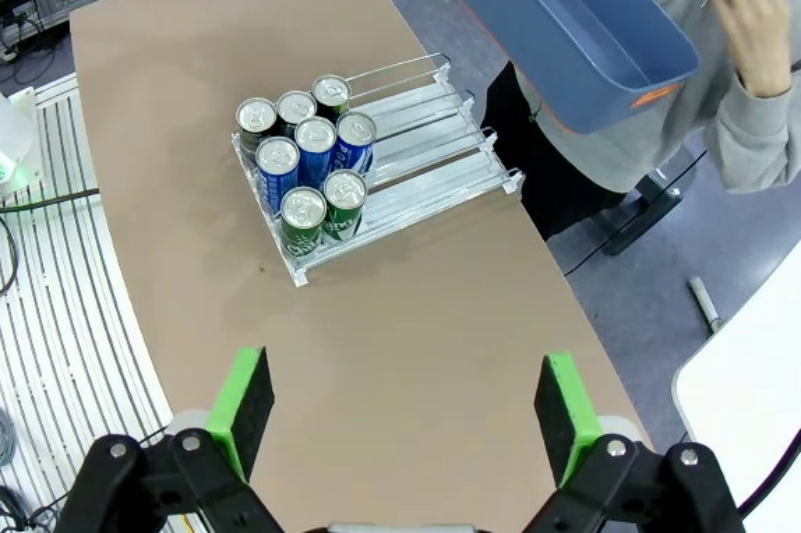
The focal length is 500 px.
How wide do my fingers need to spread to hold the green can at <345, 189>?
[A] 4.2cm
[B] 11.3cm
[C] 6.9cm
[A] 4.2cm

